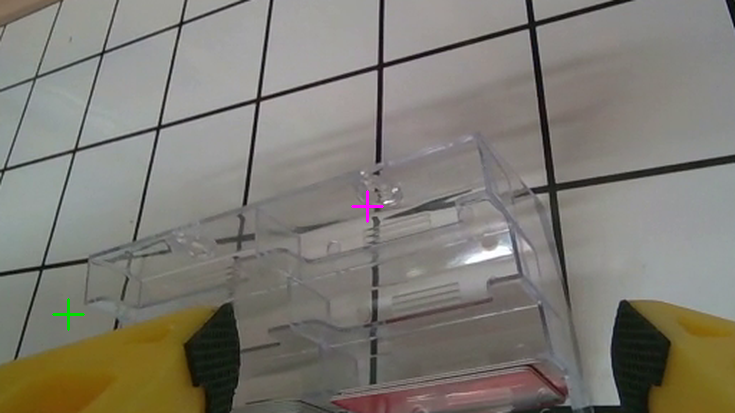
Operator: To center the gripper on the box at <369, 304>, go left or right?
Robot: Left
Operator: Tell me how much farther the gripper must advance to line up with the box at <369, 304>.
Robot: About 159 millimetres
